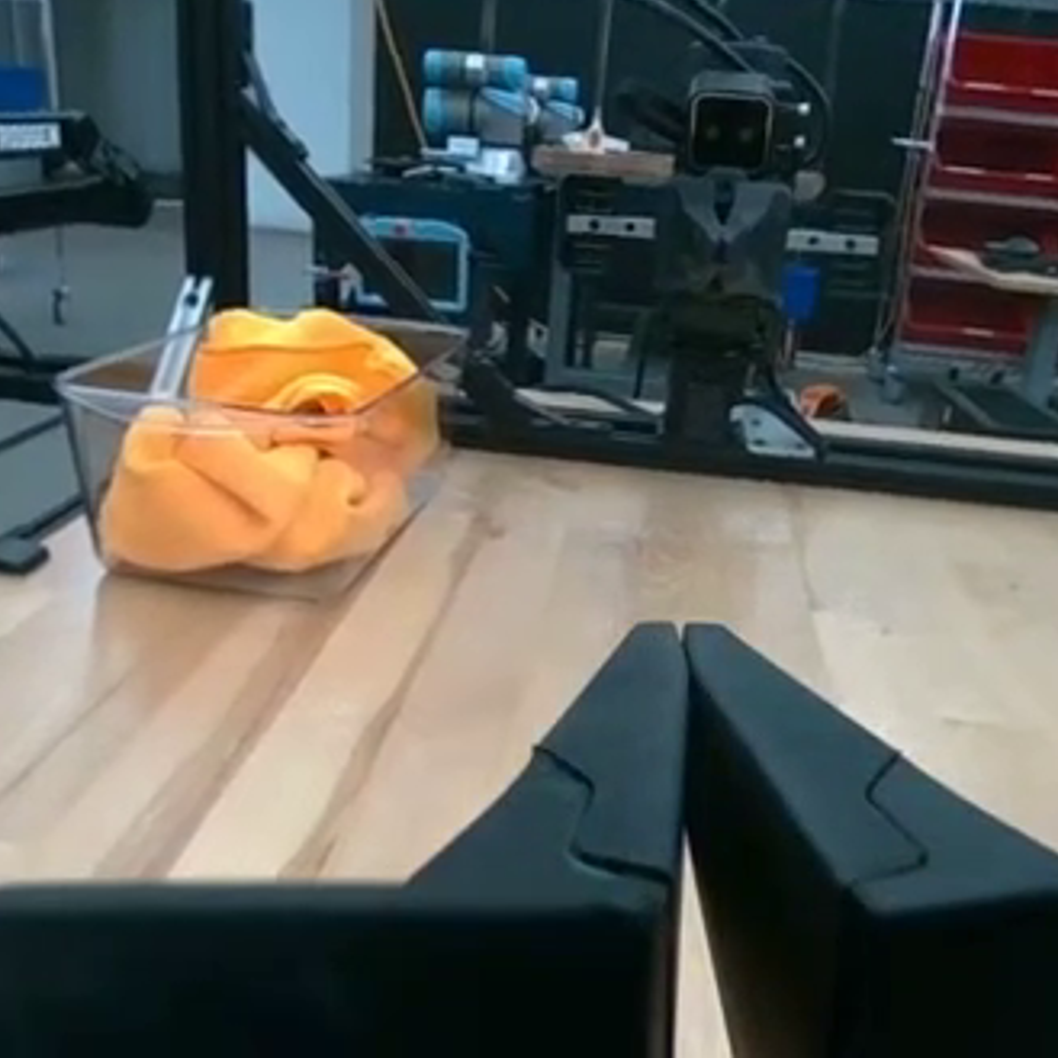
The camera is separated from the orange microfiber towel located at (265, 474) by 50.4 cm.
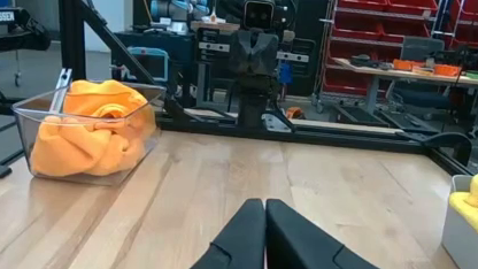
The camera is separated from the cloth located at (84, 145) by 49.0 cm.
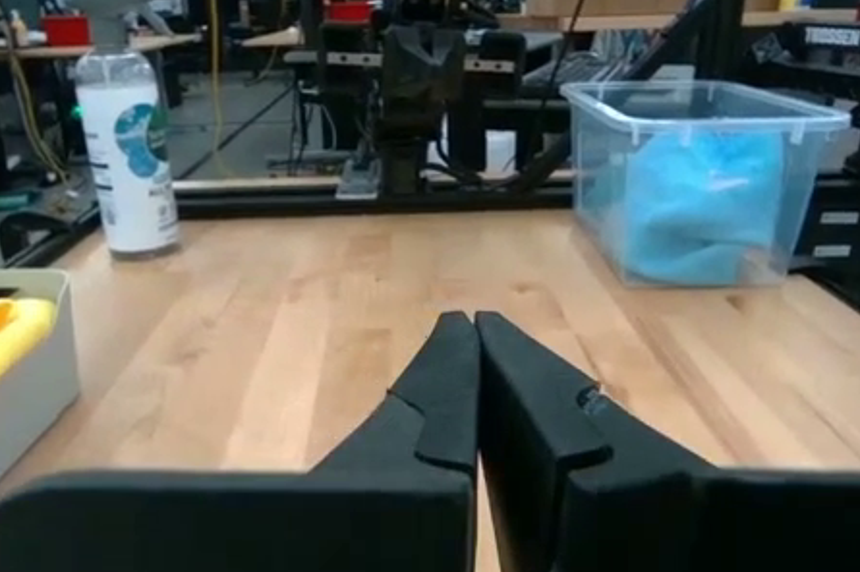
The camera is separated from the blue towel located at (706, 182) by 50.8 cm.
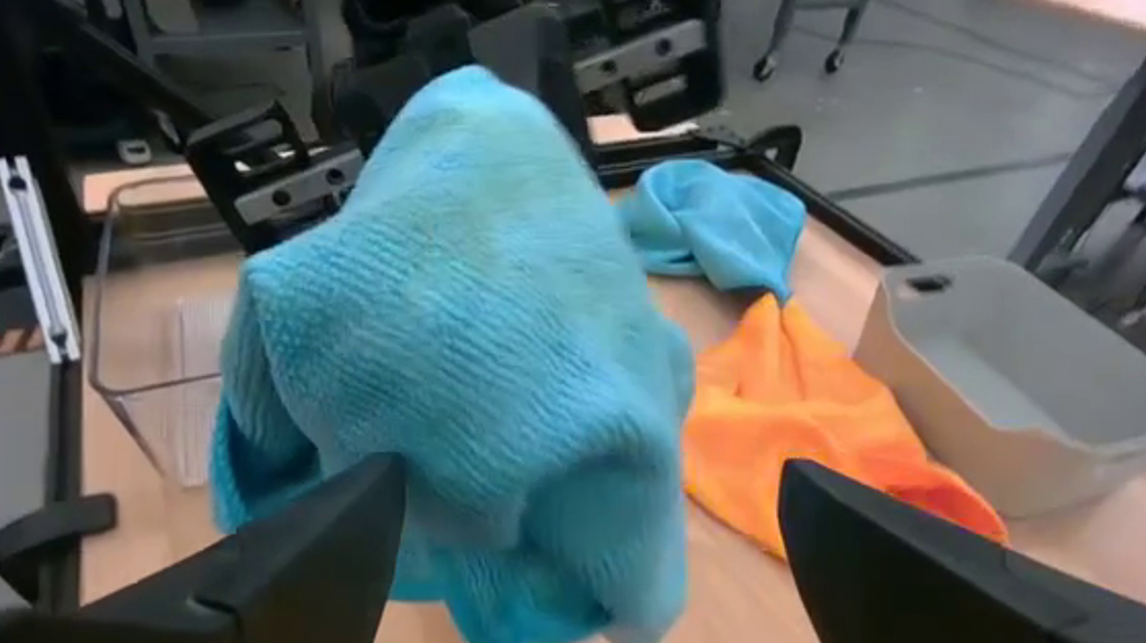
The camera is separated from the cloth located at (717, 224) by 62.6 cm.
